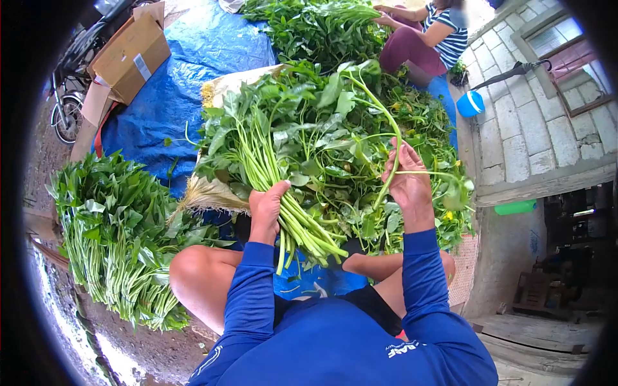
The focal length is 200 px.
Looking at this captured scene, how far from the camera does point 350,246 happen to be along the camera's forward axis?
2.687 ft

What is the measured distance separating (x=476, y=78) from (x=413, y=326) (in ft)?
7.25

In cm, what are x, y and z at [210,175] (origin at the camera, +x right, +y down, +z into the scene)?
(-38.0, -7.6, 56.6)

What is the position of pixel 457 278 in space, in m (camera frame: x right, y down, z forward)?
(0.849, 0.521, 1.015)

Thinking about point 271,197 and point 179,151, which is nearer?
point 271,197

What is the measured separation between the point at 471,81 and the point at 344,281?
6.981 feet

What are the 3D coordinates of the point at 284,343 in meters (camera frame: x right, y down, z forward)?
(-0.069, 0.233, 0.253)

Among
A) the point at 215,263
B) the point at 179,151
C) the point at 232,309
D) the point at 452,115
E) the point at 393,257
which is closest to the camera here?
the point at 232,309

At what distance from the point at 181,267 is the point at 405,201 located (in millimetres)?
455

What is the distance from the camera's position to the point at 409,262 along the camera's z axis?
1.272 ft

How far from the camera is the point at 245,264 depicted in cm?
35.2

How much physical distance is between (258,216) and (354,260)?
417mm

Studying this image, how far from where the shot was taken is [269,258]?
37.5cm

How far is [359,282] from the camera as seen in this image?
81.8 cm

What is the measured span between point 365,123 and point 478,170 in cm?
99.8

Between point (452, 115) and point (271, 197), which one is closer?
point (271, 197)

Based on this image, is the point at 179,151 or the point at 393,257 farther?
the point at 179,151

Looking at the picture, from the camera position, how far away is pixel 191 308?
0.27 meters

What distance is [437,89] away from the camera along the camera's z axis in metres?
1.21

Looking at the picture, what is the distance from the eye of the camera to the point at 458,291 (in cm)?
101.2

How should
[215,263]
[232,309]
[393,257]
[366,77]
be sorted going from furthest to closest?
[366,77], [393,257], [215,263], [232,309]

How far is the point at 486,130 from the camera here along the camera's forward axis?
114.1 centimetres

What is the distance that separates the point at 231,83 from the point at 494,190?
165.1cm
